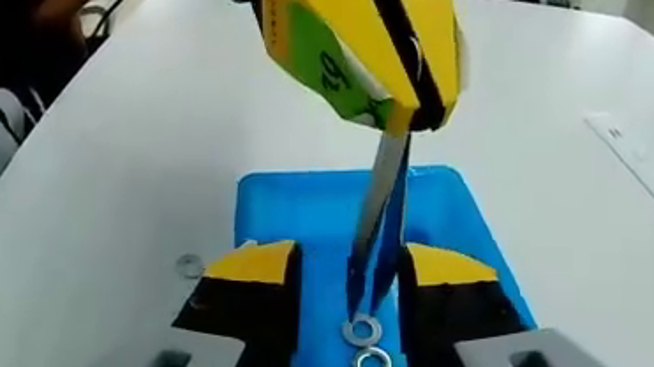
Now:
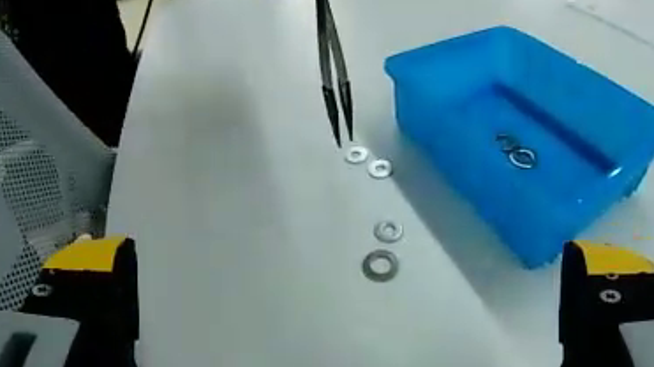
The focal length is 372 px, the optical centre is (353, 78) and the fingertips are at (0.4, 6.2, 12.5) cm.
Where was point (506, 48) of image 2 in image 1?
[439, 201]
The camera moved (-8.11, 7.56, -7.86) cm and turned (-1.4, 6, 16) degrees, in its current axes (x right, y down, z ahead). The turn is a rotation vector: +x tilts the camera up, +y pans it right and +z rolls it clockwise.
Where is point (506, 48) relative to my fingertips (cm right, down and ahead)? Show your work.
Same point in image 1: (439, 201)
Lens distortion: small
With the camera's turn undone = (439, 201) rotated by (1.4, -6, -16) degrees = (427, 166)
Shift in y = 166 − 48 = 118 px
Pixels from centre = 166 − 78 = 88 px
Depth = (focal length × move down − pixels from centre × move ahead) / shift = (372 × 7.56 − 88 × (-7.86)) / 118 = (2812.32 − (-691.68)) / 118 = 3504 / 118 = 29.7 cm
Right of the camera ≈ 13.0 cm
Down from the camera ≈ -2.5 cm
From the fingertips = (right, down, depth) − fingertips = (13.0, -2.5, 29.7) − (0.4, 6.2, 12.5) = (12.6, -8.7, 17.2) cm
Between the fingers? no
